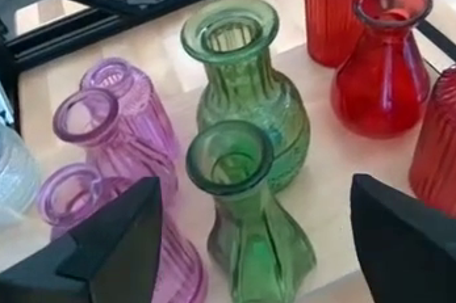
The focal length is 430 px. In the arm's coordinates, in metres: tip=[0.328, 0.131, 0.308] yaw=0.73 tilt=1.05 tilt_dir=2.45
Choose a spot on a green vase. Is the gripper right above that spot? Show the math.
Green vase: at (246, 91)
Spot straight below the gripper: below the picture
Offset right in the picture ≈ -0.010 m
Offset up in the picture ≈ 0.107 m
Picture right, in the arm's axes = (cos(yaw), sin(yaw)) = (cos(0.73), sin(0.73)) = (0.745, 0.667)
Picture up, in the arm's axes = (-sin(yaw), cos(yaw)) = (-0.667, 0.745)
Move = offset right * picture right + offset up * picture up = -0.010 * (0.745, 0.667) + 0.107 * (-0.667, 0.745) = (-0.079, 0.073) m
Target = tip + move = (0.328, 0.131) + (-0.079, 0.073) = (0.249, 0.204) m
Length of the move = sqrt((-0.079)^2 + 0.073^2) = 0.108 m
Lined up (within 0.02 m)? 0.108 >= 0.02, so no
